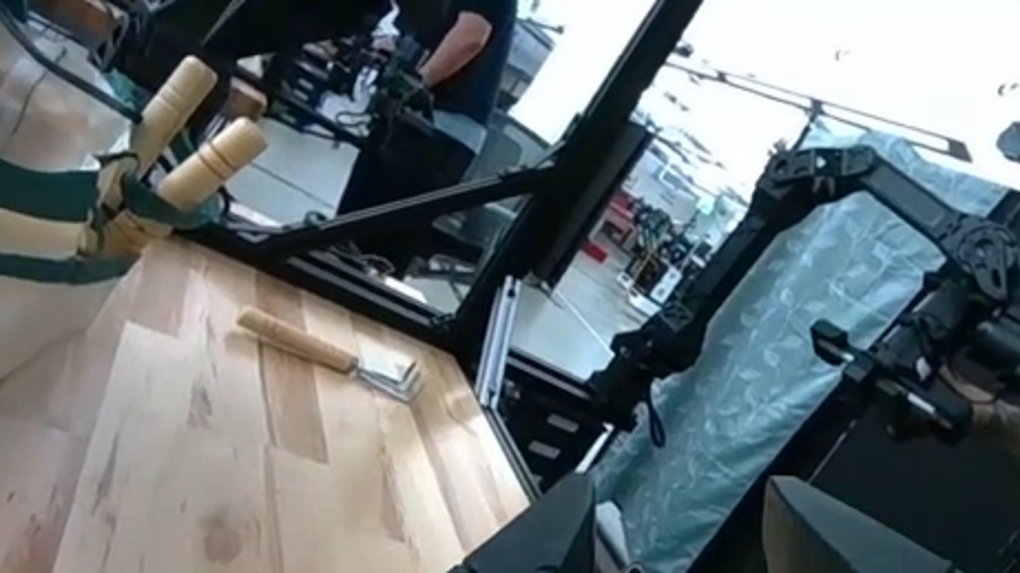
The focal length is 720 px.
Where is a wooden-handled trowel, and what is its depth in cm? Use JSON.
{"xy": [390, 372], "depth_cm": 66.4}
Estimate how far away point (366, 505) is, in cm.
45.2
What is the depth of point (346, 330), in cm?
68.3
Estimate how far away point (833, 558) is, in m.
0.077
